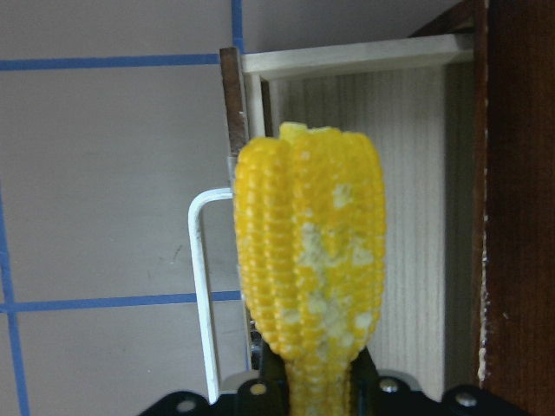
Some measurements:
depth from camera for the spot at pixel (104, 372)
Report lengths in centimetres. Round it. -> I'd say 43 cm.
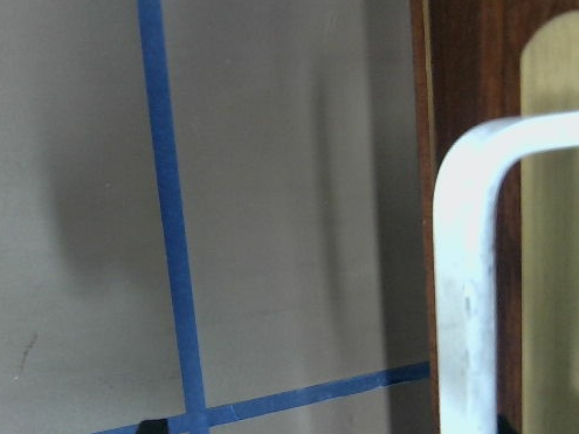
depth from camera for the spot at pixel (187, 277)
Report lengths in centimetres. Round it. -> I'd say 25 cm.
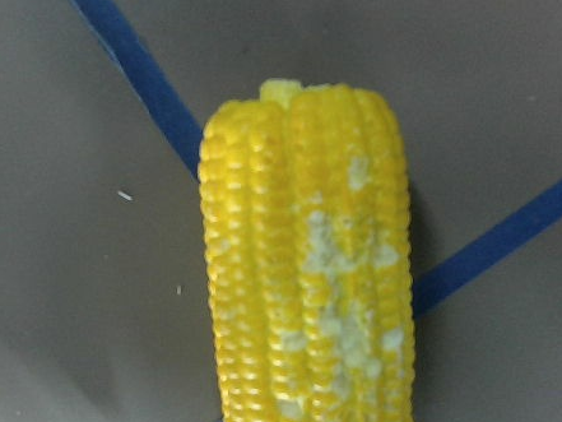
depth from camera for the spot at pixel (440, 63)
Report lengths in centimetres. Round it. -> I'd say 18 cm.
